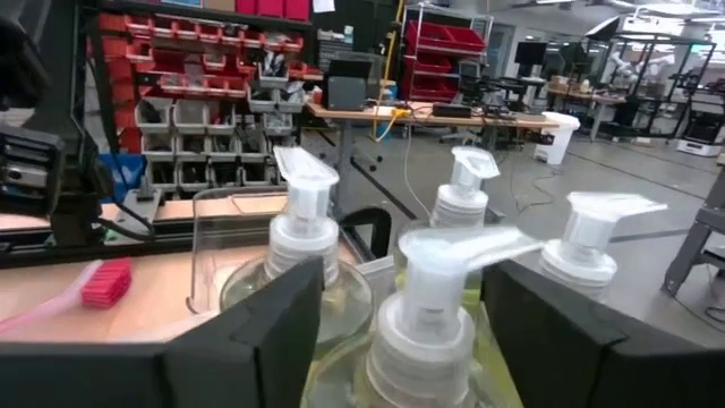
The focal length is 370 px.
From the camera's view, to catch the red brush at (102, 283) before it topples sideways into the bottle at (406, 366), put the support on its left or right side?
Right
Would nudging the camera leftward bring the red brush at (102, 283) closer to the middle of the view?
Yes
